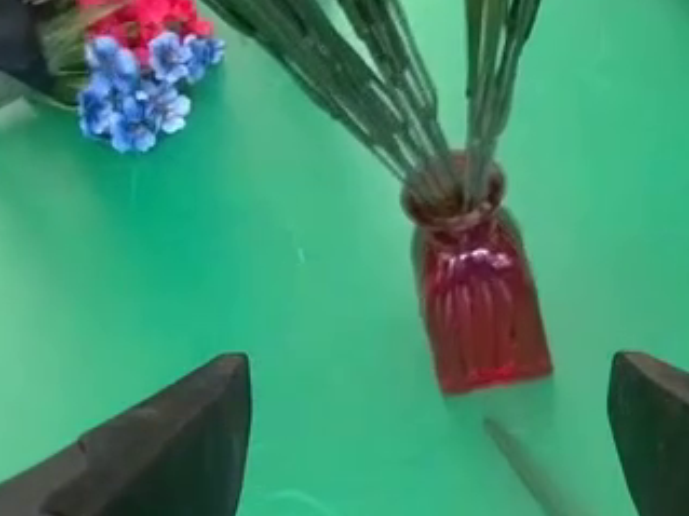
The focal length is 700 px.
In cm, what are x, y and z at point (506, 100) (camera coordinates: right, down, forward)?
(5.0, -4.9, 21.6)

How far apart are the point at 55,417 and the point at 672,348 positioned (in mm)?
311

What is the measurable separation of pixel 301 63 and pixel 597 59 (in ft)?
0.944

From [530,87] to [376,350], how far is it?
197 millimetres

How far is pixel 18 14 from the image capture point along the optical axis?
0.456 metres

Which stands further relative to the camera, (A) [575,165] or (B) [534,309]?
(A) [575,165]

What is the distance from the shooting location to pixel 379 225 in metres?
0.392

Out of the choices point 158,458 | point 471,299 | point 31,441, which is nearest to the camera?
point 158,458

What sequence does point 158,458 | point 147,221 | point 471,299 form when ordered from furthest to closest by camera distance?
point 147,221
point 471,299
point 158,458

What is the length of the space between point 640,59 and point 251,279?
0.265 metres

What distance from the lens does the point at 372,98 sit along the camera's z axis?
21.9 cm

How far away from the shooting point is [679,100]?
38.8 cm

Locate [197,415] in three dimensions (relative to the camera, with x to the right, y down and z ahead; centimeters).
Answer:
(-1.7, 1.8, 8.1)

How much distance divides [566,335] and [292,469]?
14.0cm

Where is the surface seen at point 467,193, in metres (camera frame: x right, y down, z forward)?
(0.043, -0.023, 0.246)

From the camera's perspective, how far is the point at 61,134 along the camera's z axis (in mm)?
532

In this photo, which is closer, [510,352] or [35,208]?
[510,352]

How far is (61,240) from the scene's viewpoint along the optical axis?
1.508ft

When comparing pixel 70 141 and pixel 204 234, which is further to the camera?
pixel 70 141

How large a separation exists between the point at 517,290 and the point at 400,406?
0.085m

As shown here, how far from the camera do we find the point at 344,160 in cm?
43.1

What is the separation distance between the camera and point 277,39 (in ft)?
0.628

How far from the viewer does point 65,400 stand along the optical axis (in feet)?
1.248
